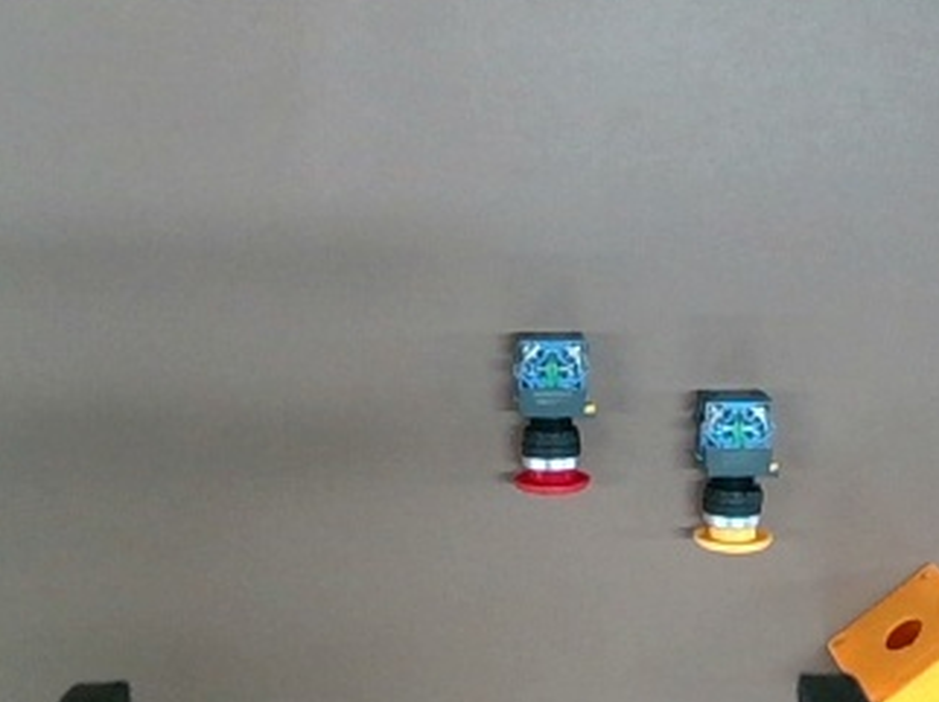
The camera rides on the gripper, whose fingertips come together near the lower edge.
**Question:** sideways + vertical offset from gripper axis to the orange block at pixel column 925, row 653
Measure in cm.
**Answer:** right by 19.5 cm; down by 15.5 cm

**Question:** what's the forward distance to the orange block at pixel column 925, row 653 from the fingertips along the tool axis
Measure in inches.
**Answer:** 13.7 in

